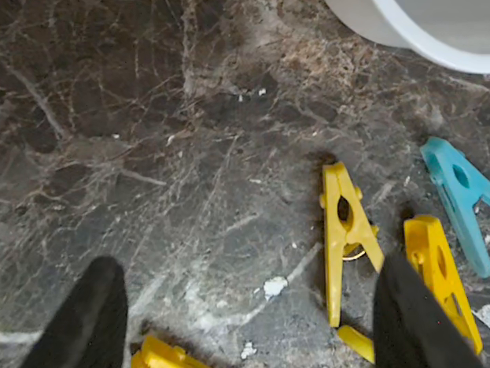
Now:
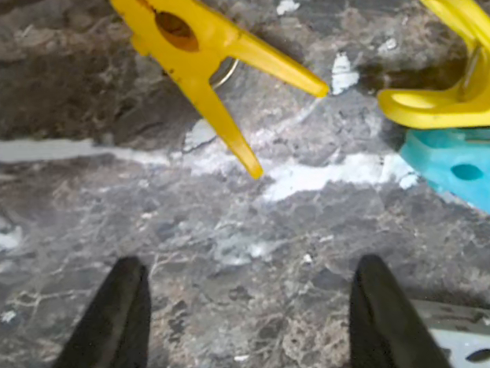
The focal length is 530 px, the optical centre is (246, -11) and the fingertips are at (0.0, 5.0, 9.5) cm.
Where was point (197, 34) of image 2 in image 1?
out of view
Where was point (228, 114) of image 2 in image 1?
out of view
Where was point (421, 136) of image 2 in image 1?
out of view
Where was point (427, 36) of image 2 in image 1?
[351, 361]
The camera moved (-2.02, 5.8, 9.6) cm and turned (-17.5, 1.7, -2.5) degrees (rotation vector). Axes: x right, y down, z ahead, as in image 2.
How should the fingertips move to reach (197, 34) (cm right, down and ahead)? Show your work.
Same point in image 1: out of view, so can't triangulate
Depth by eye ≈ 11.4 cm
Right of the camera = (x − centre x) × depth / focal length = (197 − 246) × 11.4 / 530 = -1.1 cm
Down from the camera = (y − centre y) × depth / focal length = (34 − (-11)) × 11.4 / 530 = 1.0 cm
Offset = (right, down, depth) − fingertips = (-1.1, 1.0, 11.4) − (0.0, 5.0, 9.5) = (-1.1, -4.0, 1.9) cm
Between the fingers? no
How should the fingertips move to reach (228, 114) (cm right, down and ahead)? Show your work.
Same point in image 1: out of view, so can't triangulate
Depth by eye ≈ 12.0 cm
Right of the camera ≈ -0.4 cm
Down from the camera ≈ 2.6 cm
Offset = (right, down, depth) − fingertips = (-0.4, 2.6, 12.0) − (0.0, 5.0, 9.5) = (-0.4, -2.4, 2.5) cm
Between the fingers? no
